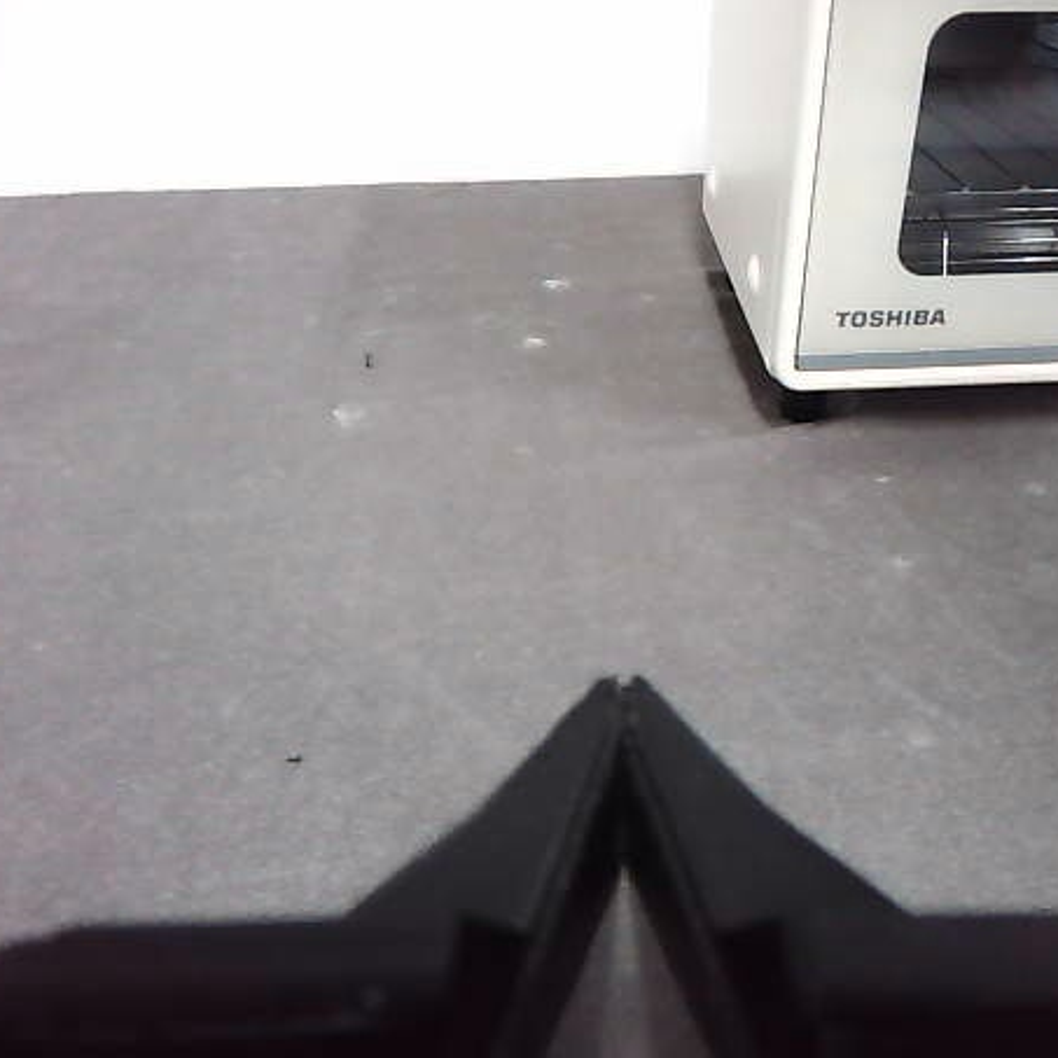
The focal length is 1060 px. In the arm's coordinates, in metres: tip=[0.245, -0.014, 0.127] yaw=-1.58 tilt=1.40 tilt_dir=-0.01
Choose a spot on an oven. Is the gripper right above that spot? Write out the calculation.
Oven: pixel (1024, 288)
Where the gripper would land: below the image
Offset right in the image: about 0.147 m
Offset up in the image: about 0.282 m
Image right, in the arm's axes = (cos(yaw), sin(yaw)) = (cos(-1.58), sin(-1.58)) = (-0.009, -1.000)
Image up, in the arm's axes = (-sin(yaw), cos(yaw)) = (1.000, -0.009)
Move = offset right * image right + offset up * image up = 0.147 * (-0.009, -1.000) + 0.282 * (1.000, -0.009) = (0.281, -0.150) m
New position = tip + move = (0.245, -0.014) + (0.281, -0.150) = (0.526, -0.164) m
Length of the move = sqrt(0.281^2 + (-0.150)^2) = 0.319 m
Lined up (within 0.02 m)? 0.319 >= 0.02, so no
